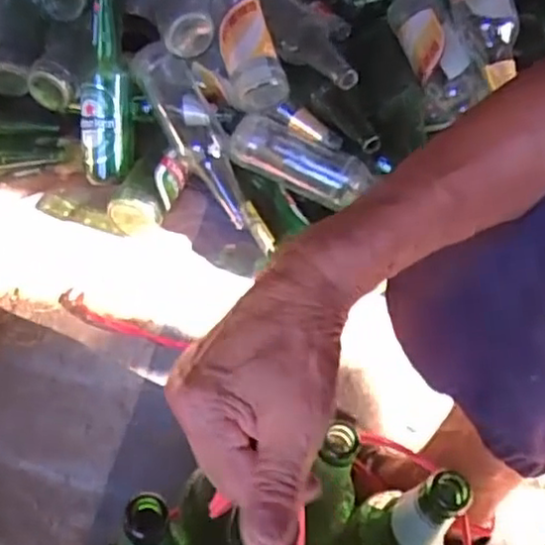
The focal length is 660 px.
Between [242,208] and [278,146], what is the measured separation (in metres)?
0.092

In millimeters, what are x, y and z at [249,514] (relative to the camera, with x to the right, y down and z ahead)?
(-10, 98, 276)

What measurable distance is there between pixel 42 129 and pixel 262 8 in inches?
13.84

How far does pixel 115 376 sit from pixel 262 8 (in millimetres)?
478

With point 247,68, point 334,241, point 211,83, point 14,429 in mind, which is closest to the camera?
point 334,241

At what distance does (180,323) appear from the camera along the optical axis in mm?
855

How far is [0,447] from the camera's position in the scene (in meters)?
0.669

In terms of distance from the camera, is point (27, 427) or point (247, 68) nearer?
point (27, 427)

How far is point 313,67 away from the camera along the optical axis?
2.703 ft

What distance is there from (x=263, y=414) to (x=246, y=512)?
4.0cm

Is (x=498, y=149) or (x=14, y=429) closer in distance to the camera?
(x=498, y=149)

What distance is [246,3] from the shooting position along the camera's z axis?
784mm

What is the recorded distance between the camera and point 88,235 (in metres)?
0.837

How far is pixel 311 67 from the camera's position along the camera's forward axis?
827 mm

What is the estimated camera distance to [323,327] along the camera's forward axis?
0.998 ft

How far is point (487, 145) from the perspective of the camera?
33.7cm

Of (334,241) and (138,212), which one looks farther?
(138,212)

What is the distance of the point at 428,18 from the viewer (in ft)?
2.673

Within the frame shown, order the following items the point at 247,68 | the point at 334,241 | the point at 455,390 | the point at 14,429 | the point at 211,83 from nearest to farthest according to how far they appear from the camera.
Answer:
the point at 334,241 < the point at 455,390 < the point at 14,429 < the point at 247,68 < the point at 211,83

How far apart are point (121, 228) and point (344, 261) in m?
0.562

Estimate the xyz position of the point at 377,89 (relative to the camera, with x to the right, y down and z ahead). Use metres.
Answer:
(0.152, -0.267, 0.966)

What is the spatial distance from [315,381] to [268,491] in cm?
5.0

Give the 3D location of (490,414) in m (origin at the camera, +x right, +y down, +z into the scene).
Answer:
(0.145, 0.094, 0.459)
